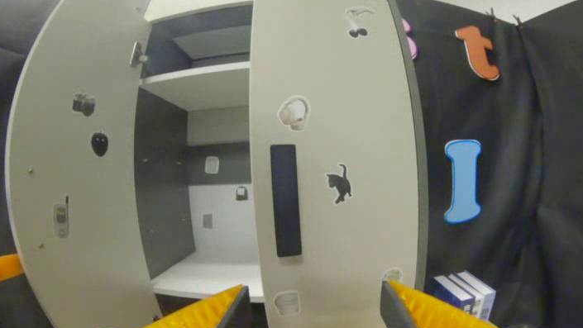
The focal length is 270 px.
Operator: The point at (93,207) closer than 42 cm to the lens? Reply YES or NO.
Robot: YES
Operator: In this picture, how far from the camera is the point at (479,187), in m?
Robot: 0.755
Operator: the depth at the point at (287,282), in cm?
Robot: 32.3
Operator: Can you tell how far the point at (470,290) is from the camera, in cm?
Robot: 43.6
